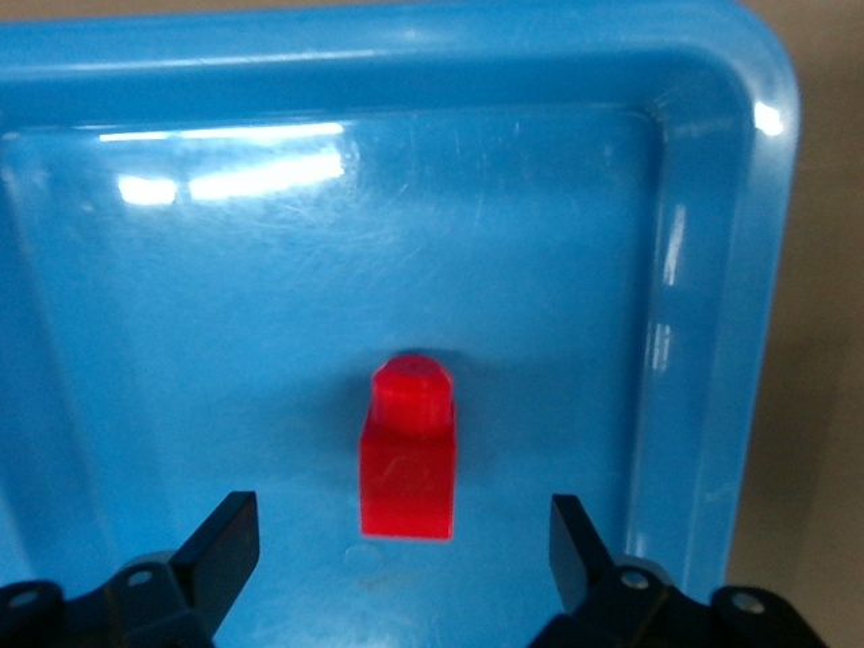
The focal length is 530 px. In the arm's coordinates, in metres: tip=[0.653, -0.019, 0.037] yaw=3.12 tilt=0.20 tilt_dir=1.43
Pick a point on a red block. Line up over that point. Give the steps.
Red block: pixel (409, 431)
Spot straight below the gripper: (404, 518)
Offset right in the image: about 0.002 m
Offset up in the image: about 0.029 m
Image right, in the arm's axes = (cos(yaw), sin(yaw)) = (cos(3.12), sin(3.12)) = (-1.000, 0.022)
Image up, in the arm's axes = (-sin(yaw), cos(yaw)) = (-0.022, -1.000)
Move = offset right * image right + offset up * image up = 0.002 * (-1.000, 0.022) + 0.029 * (-0.022, -1.000) = (-0.003, -0.029) m
Target = tip + move = (0.653, -0.019) + (-0.003, -0.029) = (0.650, -0.048) m
Length of the move = sqrt((-0.003)^2 + (-0.029)^2) = 0.029 m
Lined up before moving (within 0.02 m)? 0.029 >= 0.02, so no
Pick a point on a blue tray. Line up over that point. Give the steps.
Blue tray: pixel (257, 205)
Spot straight below the gripper: (404, 518)
Offset right in the image: about -0.048 m
Offset up in the image: about 0.098 m
Image right, in the arm's axes = (cos(yaw), sin(yaw)) = (cos(3.12), sin(3.12)) = (-1.000, 0.022)
Image up, in the arm's axes = (-sin(yaw), cos(yaw)) = (-0.022, -1.000)
Move = offset right * image right + offset up * image up = -0.048 * (-1.000, 0.022) + 0.098 * (-0.022, -1.000) = (0.046, -0.099) m
Target = tip + move = (0.653, -0.019) + (0.046, -0.099) = (0.699, -0.118) m
Length of the move = sqrt(0.046^2 + (-0.099)^2) = 0.109 m
Lined up before moving (within 0.02 m)? 0.109 >= 0.02, so no
